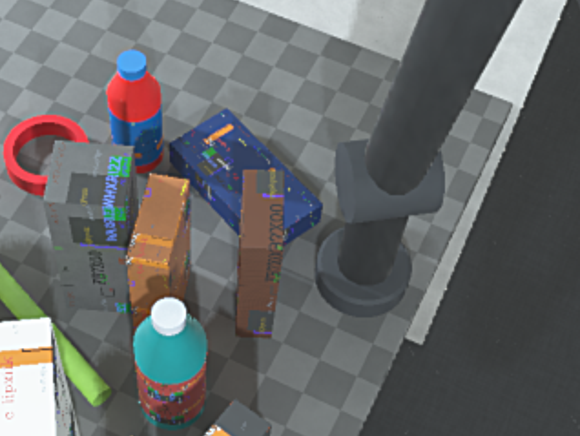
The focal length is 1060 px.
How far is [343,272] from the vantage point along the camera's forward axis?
111.4 centimetres

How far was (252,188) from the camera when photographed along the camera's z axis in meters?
0.993

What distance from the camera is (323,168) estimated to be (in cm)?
123.5

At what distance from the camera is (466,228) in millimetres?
1535

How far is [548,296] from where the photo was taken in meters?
1.909

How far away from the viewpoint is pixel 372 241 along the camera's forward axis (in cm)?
104.2

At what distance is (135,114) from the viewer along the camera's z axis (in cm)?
112.3
